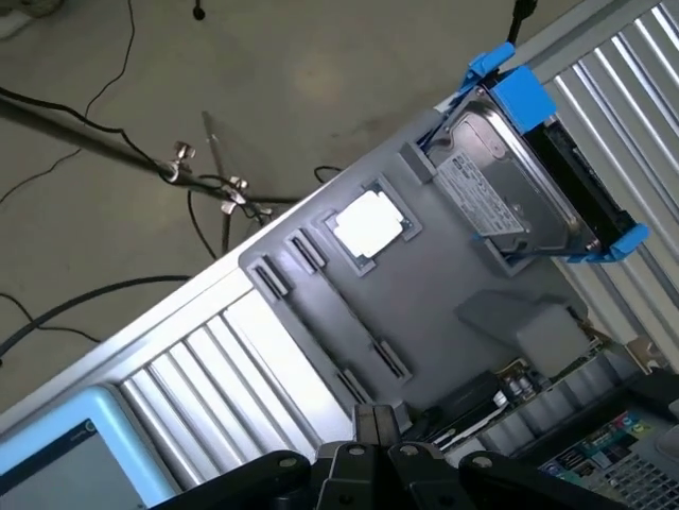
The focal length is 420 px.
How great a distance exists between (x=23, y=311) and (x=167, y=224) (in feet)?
1.637

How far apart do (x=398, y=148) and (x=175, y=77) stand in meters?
1.102

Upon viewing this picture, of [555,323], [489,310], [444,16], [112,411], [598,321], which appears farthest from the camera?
[444,16]

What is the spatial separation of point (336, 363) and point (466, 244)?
0.144 meters

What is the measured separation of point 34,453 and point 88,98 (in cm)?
119.2

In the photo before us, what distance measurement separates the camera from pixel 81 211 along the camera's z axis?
1217 millimetres

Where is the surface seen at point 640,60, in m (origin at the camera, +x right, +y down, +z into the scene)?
(0.255, -0.169, 0.350)

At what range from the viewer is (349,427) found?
35.1 centimetres

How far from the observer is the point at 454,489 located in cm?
8.7

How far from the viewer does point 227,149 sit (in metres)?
1.201

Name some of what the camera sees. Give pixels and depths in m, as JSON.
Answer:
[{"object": "grey parts tray", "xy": [424, 288], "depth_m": 0.342}, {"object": "white square chip", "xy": [370, 223], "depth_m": 0.328}, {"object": "blue caddy", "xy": [524, 100], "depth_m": 0.189}, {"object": "white strip", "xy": [483, 421], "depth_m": 0.266}]

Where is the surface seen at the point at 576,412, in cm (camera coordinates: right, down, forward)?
(20.1, 12.9, 34.9)

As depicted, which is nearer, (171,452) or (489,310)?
(489,310)

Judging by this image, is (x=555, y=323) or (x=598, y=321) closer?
(x=555, y=323)

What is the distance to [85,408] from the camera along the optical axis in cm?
31.9

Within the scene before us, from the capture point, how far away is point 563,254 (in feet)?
0.747

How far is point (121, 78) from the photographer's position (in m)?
1.207

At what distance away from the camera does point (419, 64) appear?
1197 mm
